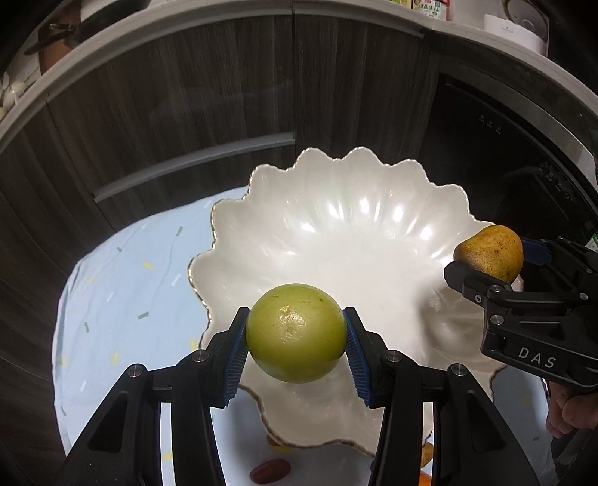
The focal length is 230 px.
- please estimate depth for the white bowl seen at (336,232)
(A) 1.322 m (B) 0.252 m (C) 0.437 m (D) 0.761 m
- B
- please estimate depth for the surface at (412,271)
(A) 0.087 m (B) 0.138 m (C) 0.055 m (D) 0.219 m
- D
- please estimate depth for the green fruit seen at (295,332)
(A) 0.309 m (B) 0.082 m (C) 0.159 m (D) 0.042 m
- B
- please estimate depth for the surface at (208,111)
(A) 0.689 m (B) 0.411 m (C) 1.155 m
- B
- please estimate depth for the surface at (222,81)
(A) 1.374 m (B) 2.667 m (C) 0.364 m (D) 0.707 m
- C
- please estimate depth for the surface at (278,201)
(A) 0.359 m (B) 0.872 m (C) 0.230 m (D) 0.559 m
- C
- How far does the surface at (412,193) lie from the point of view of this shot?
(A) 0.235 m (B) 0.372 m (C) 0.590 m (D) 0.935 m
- A
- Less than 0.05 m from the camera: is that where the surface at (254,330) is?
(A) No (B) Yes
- A
